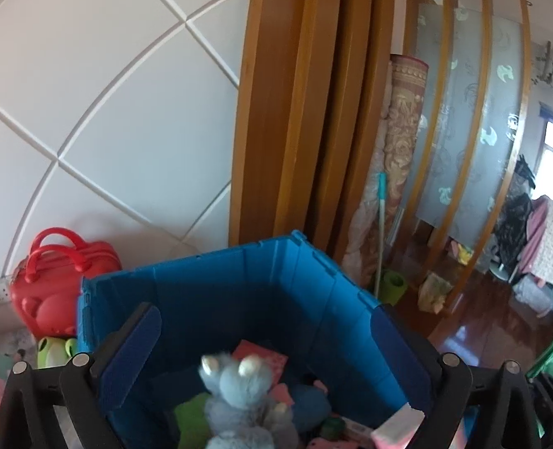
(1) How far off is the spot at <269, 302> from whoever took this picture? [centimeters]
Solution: 55.5 centimeters
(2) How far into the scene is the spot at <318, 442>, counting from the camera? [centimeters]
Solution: 33.2 centimeters
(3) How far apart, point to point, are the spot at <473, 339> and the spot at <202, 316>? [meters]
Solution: 2.235 meters
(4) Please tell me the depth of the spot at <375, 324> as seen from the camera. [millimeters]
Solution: 106 millimeters
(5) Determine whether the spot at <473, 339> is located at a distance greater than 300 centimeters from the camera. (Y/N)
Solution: N
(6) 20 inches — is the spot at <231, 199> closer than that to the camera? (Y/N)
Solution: N
